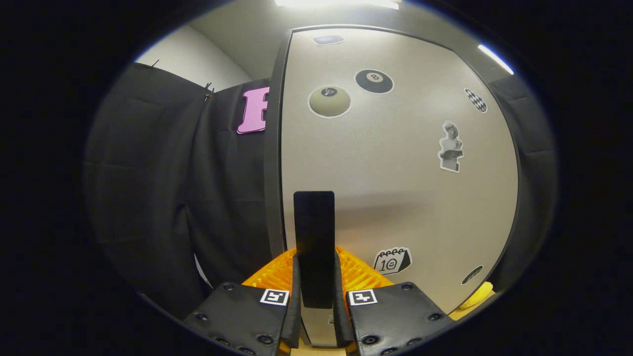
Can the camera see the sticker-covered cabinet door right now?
Yes
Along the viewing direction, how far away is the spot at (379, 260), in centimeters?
About 13.1 cm
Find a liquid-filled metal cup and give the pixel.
The camera can't see the liquid-filled metal cup from here.
